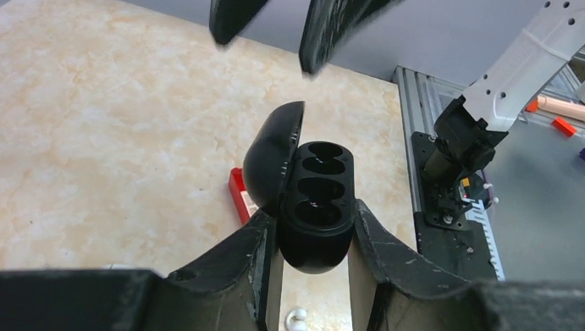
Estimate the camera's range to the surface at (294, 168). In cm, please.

From the lens, the surface at (294, 168) is about 12.4 centimetres away.

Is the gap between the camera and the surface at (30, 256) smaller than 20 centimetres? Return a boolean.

false

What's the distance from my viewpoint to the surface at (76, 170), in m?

Relative to the camera, the surface at (76, 170) sits at a depth of 0.456 metres.

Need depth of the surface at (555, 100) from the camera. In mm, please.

From the lens, the surface at (555, 100) is about 831 millimetres away.

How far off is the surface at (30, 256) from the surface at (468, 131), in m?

The Euclidean distance from the surface at (468, 131) to the surface at (30, 256) measures 0.531 metres.

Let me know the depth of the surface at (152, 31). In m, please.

The distance from the camera to the surface at (152, 31) is 0.668 metres.

